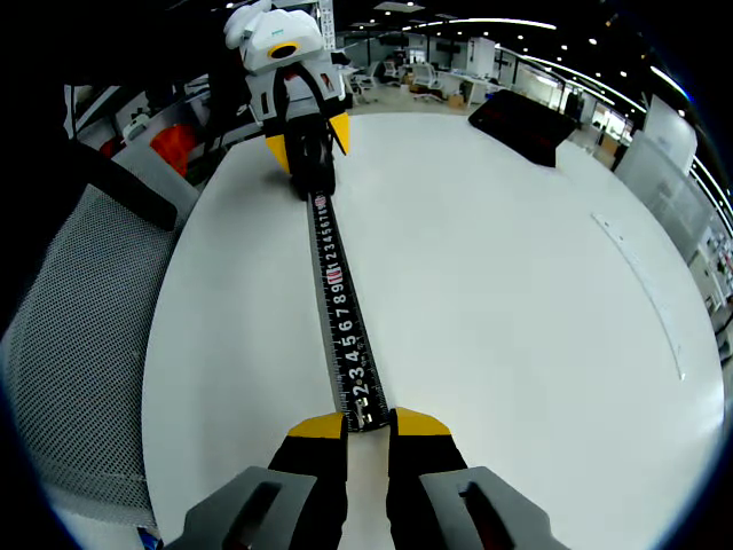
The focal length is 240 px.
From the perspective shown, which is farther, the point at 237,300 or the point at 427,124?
the point at 427,124

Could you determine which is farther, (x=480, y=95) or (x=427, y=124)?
(x=480, y=95)

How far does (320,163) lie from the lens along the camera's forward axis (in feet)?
0.736

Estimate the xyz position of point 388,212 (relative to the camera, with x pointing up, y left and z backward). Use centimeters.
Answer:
(7.6, -1.8, -22.7)

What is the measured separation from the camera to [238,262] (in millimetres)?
199

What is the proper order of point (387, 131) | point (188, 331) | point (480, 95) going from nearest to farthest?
point (188, 331)
point (387, 131)
point (480, 95)

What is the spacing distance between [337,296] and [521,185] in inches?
11.40

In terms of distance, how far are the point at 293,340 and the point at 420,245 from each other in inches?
4.97

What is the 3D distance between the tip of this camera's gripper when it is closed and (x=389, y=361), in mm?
28

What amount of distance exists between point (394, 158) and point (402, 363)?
272mm

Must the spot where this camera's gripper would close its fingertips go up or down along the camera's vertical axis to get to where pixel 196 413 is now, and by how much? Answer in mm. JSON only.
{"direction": "down", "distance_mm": 23}

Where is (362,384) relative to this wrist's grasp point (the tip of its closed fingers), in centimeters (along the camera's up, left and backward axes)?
(1.0, 0.8, -0.3)

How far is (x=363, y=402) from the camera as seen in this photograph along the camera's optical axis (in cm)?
12.0

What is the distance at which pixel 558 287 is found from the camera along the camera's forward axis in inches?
6.71

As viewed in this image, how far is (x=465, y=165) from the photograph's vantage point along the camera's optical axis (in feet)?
0.937

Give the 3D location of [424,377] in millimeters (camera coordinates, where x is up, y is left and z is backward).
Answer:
(-52, -33, -138)

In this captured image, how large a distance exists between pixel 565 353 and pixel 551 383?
1.17 inches

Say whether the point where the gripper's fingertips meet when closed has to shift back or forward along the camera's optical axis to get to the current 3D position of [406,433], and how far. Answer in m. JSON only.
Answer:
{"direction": "back", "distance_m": 0.046}

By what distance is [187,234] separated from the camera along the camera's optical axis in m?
0.240

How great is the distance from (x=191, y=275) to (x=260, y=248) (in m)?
0.081

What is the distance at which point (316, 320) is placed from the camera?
0.536 ft

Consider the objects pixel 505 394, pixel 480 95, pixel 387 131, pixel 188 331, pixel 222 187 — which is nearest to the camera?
pixel 505 394

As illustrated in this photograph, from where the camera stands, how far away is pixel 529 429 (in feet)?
0.366

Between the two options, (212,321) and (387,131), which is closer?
(212,321)

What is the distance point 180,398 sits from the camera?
0.415ft

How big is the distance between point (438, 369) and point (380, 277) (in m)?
0.079

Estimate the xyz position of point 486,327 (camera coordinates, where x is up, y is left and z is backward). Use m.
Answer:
(-0.025, -0.081, -0.154)
